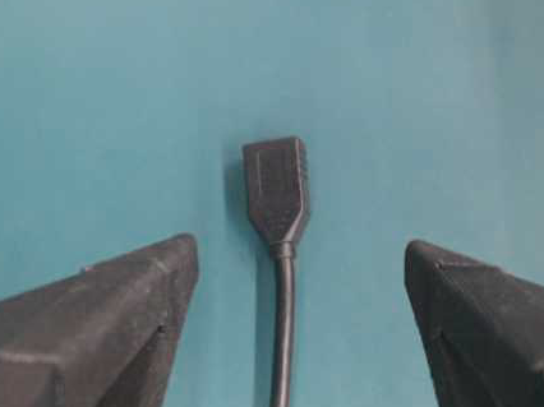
1. Tell me the width of the plug seen at (x=273, y=162) in the real world. In centimeters, please. Format: JSON
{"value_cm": 1.7}
2. What is the real-world size of the plug seen at (x=273, y=162) at its longest (centimeters)? Format: JSON
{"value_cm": 3.4}
3. How far off is the plug seen at (x=273, y=162) from whoever took this picture (centimeters)? Format: JSON
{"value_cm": 23.4}
